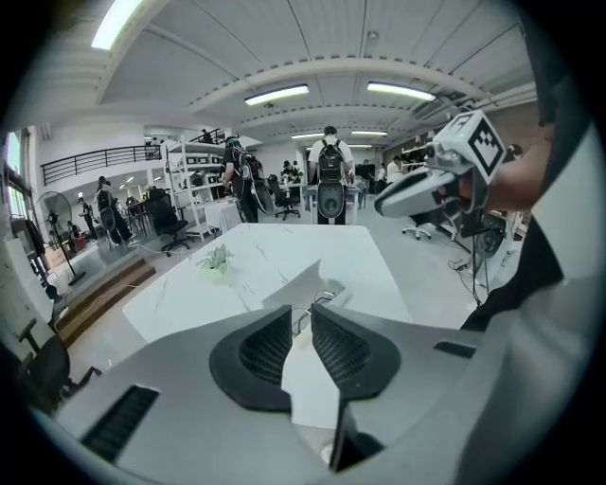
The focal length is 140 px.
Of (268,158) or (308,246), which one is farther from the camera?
(268,158)

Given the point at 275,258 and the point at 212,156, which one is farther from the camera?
the point at 212,156

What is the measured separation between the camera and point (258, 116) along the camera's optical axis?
3.455m

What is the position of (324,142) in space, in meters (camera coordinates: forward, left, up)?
(1.618, -0.317, 1.231)

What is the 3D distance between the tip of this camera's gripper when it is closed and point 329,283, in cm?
24.0

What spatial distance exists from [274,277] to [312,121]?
540.4cm

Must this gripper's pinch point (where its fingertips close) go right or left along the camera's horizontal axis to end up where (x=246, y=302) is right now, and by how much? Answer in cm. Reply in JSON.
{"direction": "left", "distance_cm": 12.9}

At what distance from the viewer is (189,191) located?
2149 millimetres

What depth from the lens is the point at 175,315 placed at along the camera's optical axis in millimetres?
246

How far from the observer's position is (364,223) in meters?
2.951

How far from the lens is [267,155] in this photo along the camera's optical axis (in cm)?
510.1

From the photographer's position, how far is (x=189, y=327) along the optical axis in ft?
0.743

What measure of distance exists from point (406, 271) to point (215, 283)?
189.5 cm

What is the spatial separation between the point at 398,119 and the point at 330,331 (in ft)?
18.839

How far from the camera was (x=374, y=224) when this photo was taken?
2.824 m

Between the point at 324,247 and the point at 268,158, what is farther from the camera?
the point at 268,158

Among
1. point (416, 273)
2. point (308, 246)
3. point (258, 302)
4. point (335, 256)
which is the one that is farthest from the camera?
point (416, 273)

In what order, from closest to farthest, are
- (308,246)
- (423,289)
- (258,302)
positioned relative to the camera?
(258,302), (308,246), (423,289)

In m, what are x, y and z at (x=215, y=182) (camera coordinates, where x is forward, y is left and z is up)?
(2.899, 1.949, 1.294)

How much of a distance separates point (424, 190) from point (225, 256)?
446mm

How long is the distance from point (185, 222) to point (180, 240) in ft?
1.241

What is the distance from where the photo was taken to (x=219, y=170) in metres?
3.040

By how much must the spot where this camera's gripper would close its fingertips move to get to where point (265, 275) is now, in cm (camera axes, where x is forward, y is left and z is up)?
(27.8, 10.4, -5.1)

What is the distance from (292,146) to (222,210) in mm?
4389

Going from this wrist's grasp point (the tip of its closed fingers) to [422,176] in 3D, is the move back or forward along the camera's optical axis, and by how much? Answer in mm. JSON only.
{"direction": "forward", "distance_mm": 53}

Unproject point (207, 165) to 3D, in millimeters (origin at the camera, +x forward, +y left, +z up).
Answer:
(2470, 1905, 1515)

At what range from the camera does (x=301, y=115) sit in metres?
3.478
